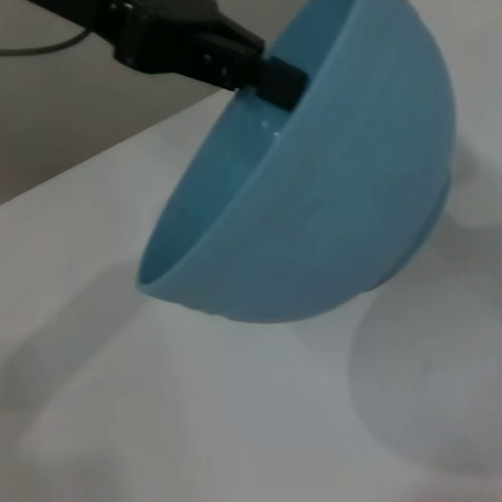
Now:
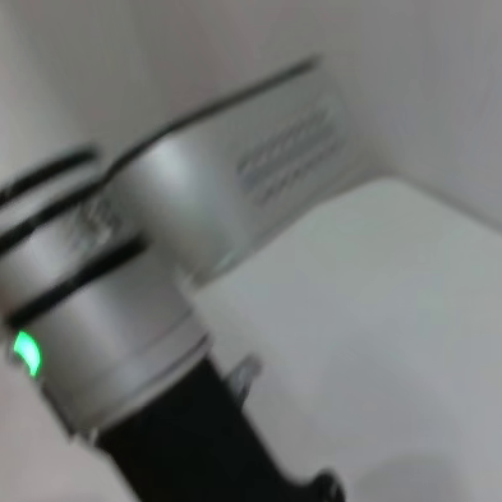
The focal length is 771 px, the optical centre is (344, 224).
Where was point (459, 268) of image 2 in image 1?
out of view
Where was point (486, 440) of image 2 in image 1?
out of view
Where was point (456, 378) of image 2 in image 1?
out of view
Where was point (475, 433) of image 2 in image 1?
out of view
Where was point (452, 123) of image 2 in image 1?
out of view
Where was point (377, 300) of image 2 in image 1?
out of view
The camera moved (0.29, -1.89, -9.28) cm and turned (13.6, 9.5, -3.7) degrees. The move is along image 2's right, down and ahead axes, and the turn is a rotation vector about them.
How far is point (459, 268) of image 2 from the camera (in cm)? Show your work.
Same point in image 1: out of view, so can't triangulate
Depth: about 62.5 cm
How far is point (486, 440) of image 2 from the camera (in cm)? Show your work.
Same point in image 1: out of view, so can't triangulate
Depth: about 46.4 cm
